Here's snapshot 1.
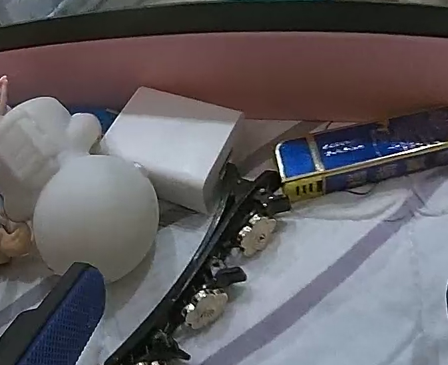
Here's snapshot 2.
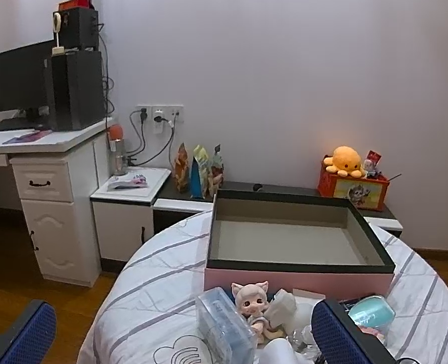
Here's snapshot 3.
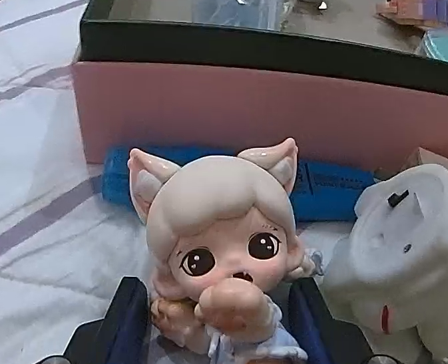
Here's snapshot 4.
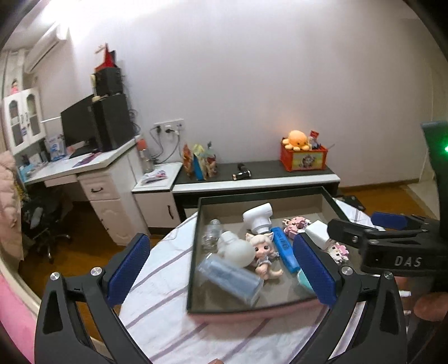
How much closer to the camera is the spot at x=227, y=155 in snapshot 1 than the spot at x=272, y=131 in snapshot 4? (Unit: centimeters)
107.7 cm.
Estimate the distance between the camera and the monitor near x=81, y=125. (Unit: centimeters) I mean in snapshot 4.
103.4 cm.
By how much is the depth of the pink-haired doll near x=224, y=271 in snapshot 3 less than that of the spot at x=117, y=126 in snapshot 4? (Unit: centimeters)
89.5 cm.
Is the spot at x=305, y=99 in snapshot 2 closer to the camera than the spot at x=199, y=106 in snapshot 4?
No.
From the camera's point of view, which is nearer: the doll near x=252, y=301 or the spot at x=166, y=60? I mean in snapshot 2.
The doll near x=252, y=301.
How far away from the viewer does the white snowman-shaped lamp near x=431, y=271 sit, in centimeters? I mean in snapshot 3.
8.7 cm.
